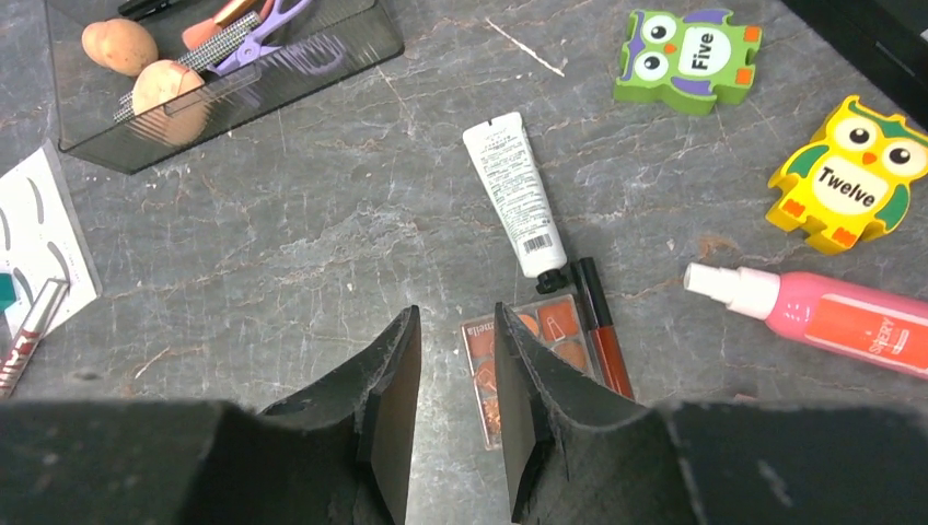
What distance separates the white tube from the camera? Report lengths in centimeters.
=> 28.6
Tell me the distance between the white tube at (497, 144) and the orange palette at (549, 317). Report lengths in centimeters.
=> 10.9
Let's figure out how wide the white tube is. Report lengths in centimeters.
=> 2.8
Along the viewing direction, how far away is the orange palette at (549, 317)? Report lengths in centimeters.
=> 25.5
